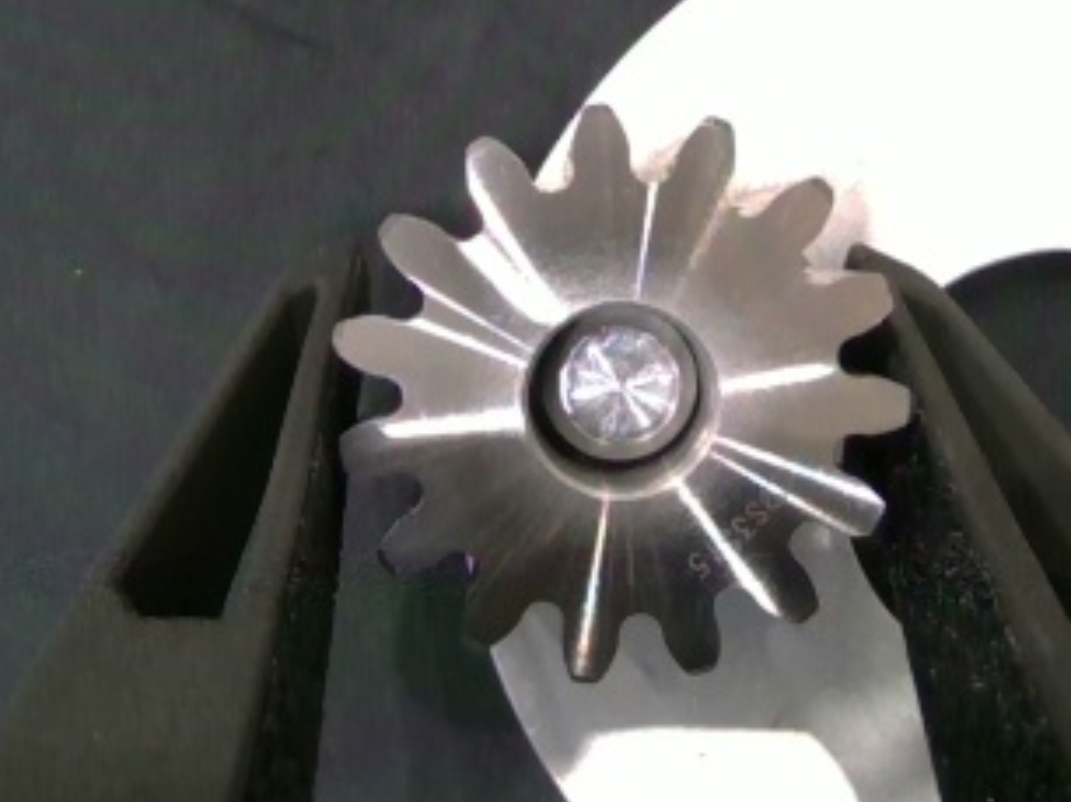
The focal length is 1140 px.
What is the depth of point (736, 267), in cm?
10.0
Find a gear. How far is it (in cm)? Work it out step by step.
Position in the image: (624, 422)
Edge pixels: (604, 109), (639, 612)
Apparent size = sqrt((639 - 604)^2 + (612 - 109)^2) = 504 px
Real size ≈ 4.4 cm
Depth = focal length * real size / apparent size = 1140 * 4.4 / 504 = 10.0 cm
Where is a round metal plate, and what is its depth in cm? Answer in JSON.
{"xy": [967, 54], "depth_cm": 12.8}
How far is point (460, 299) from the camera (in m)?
0.100
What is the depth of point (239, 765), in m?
0.068
